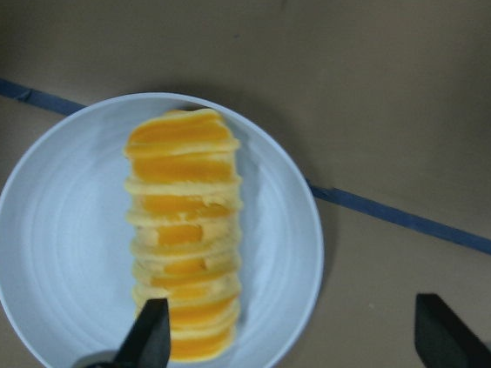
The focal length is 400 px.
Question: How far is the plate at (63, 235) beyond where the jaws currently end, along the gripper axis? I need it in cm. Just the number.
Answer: 10.1

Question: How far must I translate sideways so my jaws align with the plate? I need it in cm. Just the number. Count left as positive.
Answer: 14.0

